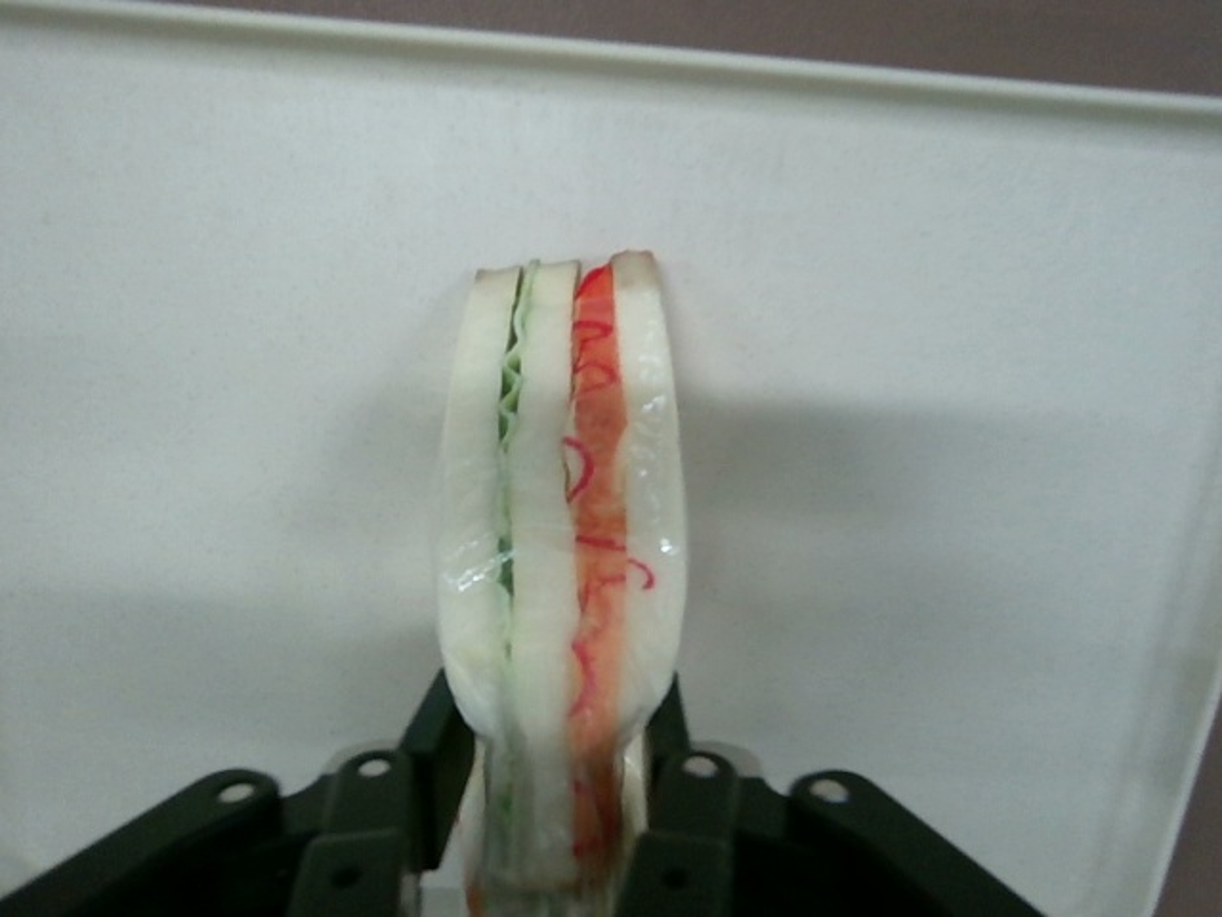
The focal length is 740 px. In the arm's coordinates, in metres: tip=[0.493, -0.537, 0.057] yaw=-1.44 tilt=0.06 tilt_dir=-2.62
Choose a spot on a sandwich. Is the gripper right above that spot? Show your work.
Sandwich: at (564, 574)
Spot straight below the gripper: (561, 705)
Error right in the image ≈ 0.002 m
Error up in the image ≈ 0.039 m
Image right, in the arm's axes = (cos(yaw), sin(yaw)) = (cos(-1.44), sin(-1.44)) = (0.130, -0.991)
Image up, in the arm's axes = (-sin(yaw), cos(yaw)) = (0.991, 0.130)
Move = error right × image right + error up × image up = 0.002 × (0.130, -0.991) + 0.039 × (0.991, 0.130) = (0.039, 0.003) m
Goal = tip + move = (0.493, -0.537) + (0.039, 0.003) = (0.532, -0.534) m
Distance to move = √(0.039² + 0.003²) = 0.039 m
Lined up (within 0.02 m)? 0.039 ≥ 0.02, so no
